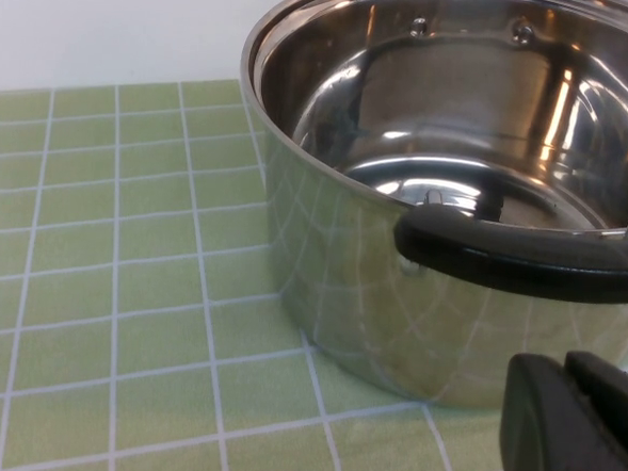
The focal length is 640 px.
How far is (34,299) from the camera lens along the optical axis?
0.371 metres

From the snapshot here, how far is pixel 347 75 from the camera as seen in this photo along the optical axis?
393 mm

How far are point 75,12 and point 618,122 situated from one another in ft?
1.335

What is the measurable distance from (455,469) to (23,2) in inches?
18.04

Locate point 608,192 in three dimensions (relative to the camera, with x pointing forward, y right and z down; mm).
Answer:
(396, 178, -26)

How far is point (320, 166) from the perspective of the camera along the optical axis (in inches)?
9.96

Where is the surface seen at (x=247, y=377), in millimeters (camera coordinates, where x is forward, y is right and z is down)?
(334, -34, 74)

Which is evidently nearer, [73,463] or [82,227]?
[73,463]

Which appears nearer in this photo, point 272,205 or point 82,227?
point 272,205

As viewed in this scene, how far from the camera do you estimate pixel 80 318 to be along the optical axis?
0.361m

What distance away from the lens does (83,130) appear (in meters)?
0.511

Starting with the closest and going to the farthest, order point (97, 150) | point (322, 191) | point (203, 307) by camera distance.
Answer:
point (322, 191)
point (203, 307)
point (97, 150)

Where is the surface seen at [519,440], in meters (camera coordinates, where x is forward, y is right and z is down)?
(0.103, 0.033, 0.033)

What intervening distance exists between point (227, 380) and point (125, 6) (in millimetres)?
336

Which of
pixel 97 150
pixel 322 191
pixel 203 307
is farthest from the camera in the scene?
pixel 97 150

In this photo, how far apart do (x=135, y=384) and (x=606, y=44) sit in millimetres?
321

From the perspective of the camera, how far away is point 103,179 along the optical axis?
18.21 inches

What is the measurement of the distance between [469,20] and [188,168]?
0.220 meters

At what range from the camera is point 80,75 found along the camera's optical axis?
1.814 ft

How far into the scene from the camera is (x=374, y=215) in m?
0.246

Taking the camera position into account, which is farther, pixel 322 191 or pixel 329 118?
pixel 329 118

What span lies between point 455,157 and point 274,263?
16.2 cm

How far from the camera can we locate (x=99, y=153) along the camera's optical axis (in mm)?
487
